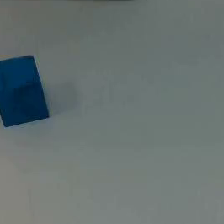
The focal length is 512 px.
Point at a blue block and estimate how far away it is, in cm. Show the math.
Location: (19, 91)
Opposite edges: (9, 58), (25, 122)
Size in the image = sqrt((25 - 9)^2 + (122 - 58)^2) = 66 px
Actual size ≈ 6.8 cm
Depth = focal length * actual size / size in the image = 512 * 6.8 / 66 = 52.8 cm
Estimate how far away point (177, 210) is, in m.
0.477
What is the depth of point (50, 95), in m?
0.587
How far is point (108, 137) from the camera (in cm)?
54.1
